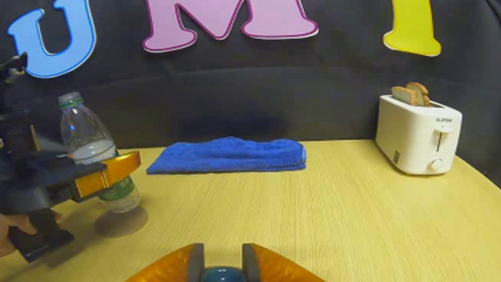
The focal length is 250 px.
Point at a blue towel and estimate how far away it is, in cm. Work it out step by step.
Pixel: (229, 154)
Edges: (159, 156), (305, 152)
Apparent size = sqrt((305 - 159)^2 + (156 - 152)^2) = 146 px
Actual size ≈ 37.1 cm
Distance from the camera = focal length * actual size / apparent size = 250 * 37.1 / 146 = 63.5 cm
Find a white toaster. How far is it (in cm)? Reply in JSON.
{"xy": [416, 138], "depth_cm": 36.5}
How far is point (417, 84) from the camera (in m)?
0.40
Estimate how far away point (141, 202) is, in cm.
46.5
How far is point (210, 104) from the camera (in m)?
0.60
